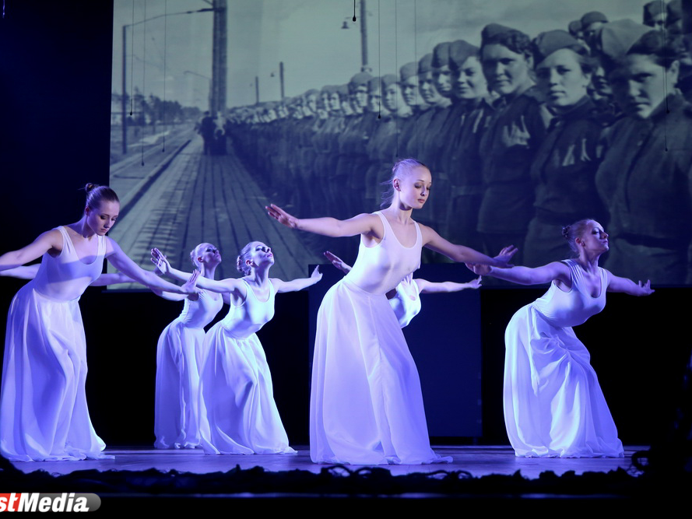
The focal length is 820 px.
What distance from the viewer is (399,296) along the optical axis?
6.37 m

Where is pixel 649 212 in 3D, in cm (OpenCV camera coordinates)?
(258, -40, 700)

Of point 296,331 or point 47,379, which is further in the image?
point 296,331

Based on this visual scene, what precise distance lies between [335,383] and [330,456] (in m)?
0.39

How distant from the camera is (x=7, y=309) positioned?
24.7 feet

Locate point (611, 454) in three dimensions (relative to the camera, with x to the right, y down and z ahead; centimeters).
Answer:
(173, 128, 537)

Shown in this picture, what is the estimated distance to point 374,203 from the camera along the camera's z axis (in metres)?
7.16

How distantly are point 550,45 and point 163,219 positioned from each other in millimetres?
3720

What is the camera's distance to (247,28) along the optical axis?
736 cm

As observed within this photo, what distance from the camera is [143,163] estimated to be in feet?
24.1

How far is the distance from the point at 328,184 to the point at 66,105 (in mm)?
2521

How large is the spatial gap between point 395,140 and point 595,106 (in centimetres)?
176

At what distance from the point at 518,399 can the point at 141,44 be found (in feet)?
14.9

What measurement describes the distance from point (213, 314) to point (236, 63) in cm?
228

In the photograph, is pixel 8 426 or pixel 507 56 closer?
pixel 8 426

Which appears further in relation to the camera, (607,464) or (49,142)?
(49,142)

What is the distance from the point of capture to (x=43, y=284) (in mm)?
5078

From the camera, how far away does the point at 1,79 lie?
7485mm

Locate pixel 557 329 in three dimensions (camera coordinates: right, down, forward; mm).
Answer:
(1481, 490, 5755)

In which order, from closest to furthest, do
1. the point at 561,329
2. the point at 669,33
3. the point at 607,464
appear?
1. the point at 607,464
2. the point at 561,329
3. the point at 669,33

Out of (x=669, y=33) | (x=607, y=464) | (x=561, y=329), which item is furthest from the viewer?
(x=669, y=33)

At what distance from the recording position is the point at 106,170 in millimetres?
7452

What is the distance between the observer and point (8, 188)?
7466 millimetres
